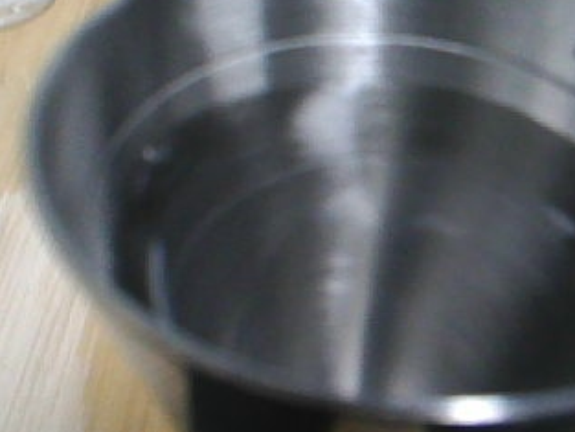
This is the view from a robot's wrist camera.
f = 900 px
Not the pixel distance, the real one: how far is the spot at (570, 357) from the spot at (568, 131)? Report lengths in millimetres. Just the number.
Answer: 26
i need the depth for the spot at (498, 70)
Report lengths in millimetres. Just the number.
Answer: 103
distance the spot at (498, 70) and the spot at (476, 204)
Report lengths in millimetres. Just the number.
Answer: 17
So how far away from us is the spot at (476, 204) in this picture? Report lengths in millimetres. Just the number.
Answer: 110
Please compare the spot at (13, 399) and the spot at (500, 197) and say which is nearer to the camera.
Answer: spot at (500, 197)
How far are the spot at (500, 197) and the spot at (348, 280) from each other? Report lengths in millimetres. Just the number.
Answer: 22
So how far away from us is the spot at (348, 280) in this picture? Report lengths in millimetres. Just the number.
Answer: 115
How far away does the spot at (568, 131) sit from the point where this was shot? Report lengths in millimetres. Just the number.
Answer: 101
